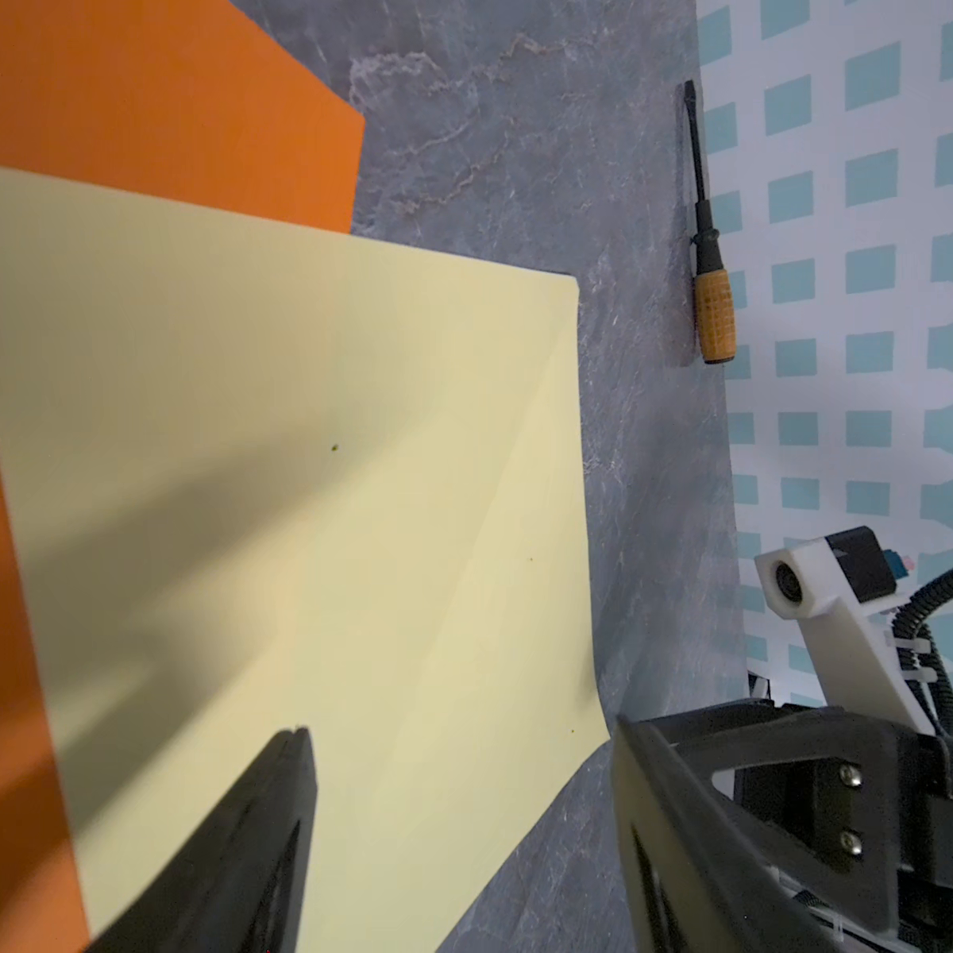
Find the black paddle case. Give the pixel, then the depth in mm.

This photo doesn't show any black paddle case.

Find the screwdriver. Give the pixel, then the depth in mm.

(712,306), 343 mm

